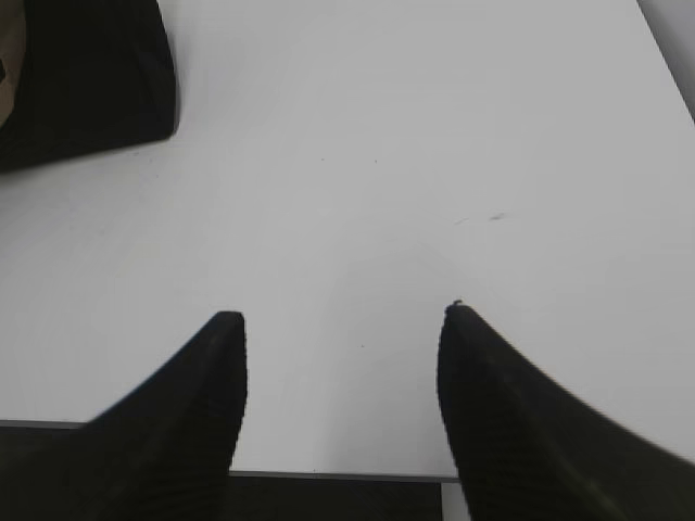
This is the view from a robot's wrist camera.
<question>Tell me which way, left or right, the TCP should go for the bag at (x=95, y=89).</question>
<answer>Going by the photo, left.</answer>
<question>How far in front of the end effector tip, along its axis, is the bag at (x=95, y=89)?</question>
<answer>30.9 centimetres in the pointing direction.</answer>
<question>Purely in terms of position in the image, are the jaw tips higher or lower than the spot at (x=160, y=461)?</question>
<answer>In the image, the jaw tips appear higher than the spot at (x=160, y=461).</answer>
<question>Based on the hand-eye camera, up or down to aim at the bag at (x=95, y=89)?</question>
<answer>Camera frame says up.</answer>
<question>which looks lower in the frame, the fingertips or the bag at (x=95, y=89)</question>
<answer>The fingertips are lower in the frame.</answer>
